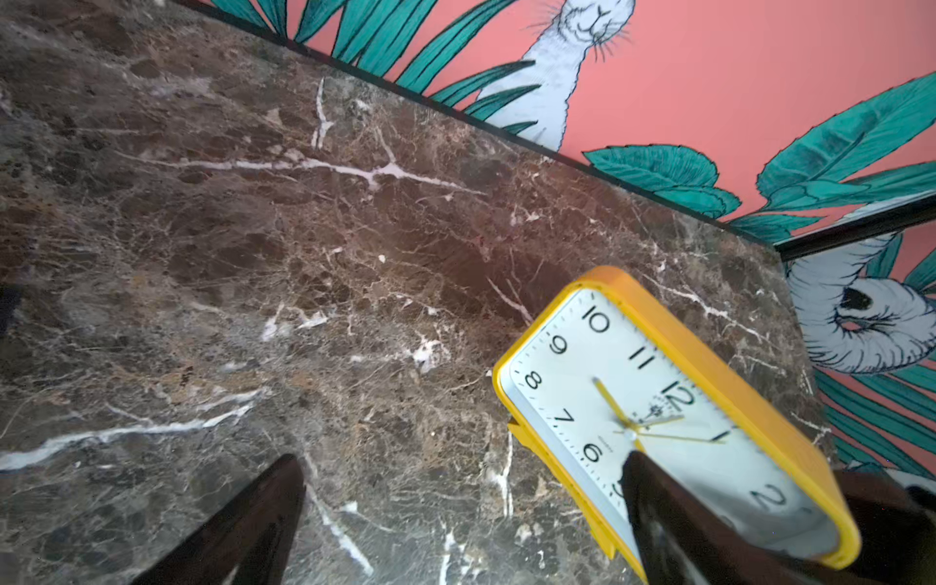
The clock located at (x=609, y=382) has a depth from the camera of 17 centimetres.
For alignment with the clock located at (x=609, y=382), the direction of travel is right.
